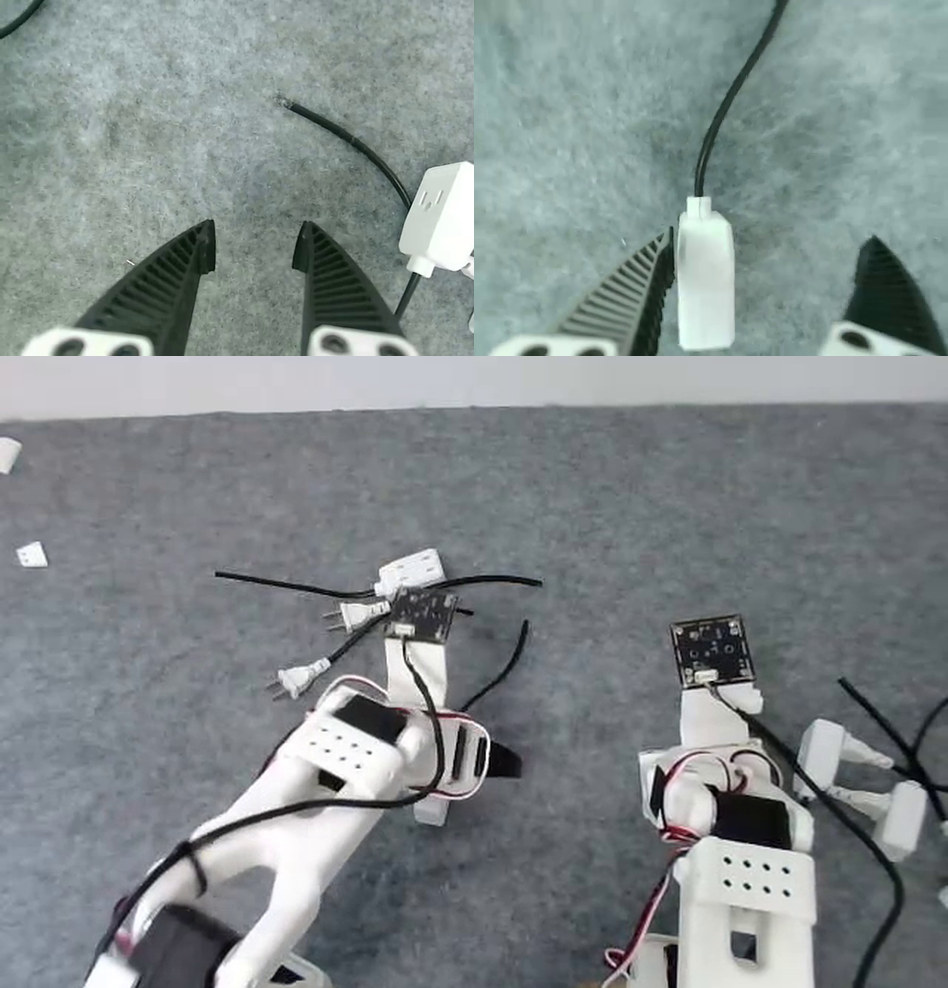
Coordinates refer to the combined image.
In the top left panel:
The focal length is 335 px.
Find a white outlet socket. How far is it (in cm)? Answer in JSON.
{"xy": [441, 211], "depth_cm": 15.2}
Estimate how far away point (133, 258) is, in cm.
16.8
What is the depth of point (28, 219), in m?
0.164
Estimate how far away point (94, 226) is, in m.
0.167
